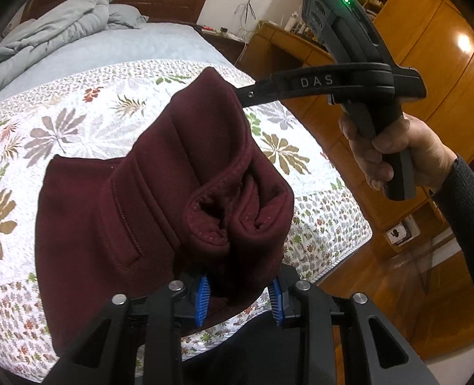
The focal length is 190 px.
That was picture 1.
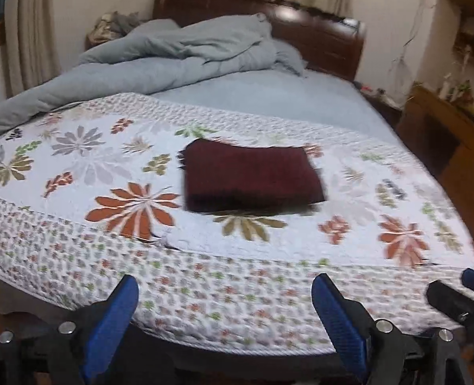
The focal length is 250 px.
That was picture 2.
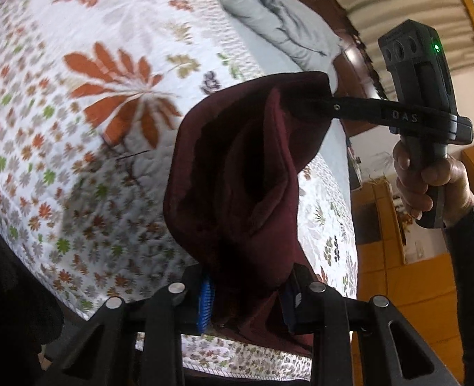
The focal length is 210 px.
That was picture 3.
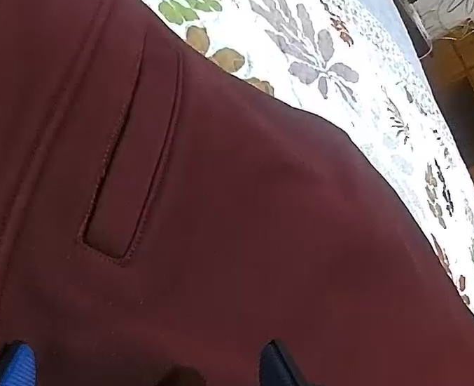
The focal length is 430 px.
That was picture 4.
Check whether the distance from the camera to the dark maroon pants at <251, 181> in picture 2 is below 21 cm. no
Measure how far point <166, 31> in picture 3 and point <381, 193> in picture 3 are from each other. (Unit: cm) Estimated: 245 cm.
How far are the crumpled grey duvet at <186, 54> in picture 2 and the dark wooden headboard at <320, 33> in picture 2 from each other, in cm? Around 127 cm.
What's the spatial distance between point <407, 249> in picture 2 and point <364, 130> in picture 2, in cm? 66 cm
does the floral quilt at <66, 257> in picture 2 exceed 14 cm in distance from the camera yes
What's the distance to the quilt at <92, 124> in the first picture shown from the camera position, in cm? The camera is 28 cm from the quilt at <92, 124> in the first picture shown.
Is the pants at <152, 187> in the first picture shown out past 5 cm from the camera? yes
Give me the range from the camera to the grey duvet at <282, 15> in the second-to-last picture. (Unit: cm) That's 74 cm.
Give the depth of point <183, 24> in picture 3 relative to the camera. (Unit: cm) Roughly 35 cm from the viewpoint.
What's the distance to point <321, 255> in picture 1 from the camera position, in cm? Roughly 30 cm.
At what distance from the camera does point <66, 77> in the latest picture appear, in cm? 13 cm from the camera.
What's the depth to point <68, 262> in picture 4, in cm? That's 12 cm.
